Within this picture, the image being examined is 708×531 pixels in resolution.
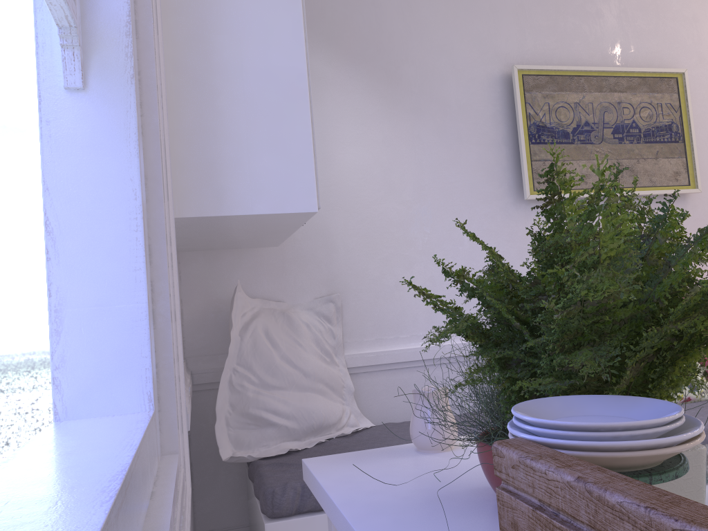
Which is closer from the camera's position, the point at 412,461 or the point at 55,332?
the point at 55,332

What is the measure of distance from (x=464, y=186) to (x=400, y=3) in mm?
879

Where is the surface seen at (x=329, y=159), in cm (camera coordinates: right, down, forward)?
(-11, -46, 264)

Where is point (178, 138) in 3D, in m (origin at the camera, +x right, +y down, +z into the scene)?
(-0.45, -0.32, 1.56)

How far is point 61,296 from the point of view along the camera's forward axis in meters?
1.18

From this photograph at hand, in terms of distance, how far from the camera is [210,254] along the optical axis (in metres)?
2.49

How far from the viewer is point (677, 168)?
9.89 ft

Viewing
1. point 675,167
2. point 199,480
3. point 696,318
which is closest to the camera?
point 696,318

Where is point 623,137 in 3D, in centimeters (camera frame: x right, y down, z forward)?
(130, -61, 295)

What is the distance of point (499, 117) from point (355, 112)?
0.70m

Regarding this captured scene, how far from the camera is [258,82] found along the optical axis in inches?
64.1

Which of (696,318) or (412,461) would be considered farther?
(412,461)

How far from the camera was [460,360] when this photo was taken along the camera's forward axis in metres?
2.70

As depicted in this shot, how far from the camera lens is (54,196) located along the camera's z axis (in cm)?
119

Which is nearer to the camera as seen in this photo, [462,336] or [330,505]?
[462,336]

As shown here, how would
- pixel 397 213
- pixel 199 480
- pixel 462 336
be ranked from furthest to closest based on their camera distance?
pixel 397 213 → pixel 199 480 → pixel 462 336

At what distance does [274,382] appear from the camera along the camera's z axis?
225cm

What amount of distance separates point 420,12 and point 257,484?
7.01 ft

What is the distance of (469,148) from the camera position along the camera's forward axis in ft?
9.23

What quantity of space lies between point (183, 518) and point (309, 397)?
3.91 ft

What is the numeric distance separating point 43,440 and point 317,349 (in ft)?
5.00

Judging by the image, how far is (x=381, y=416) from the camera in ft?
8.55

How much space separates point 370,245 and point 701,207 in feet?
5.79
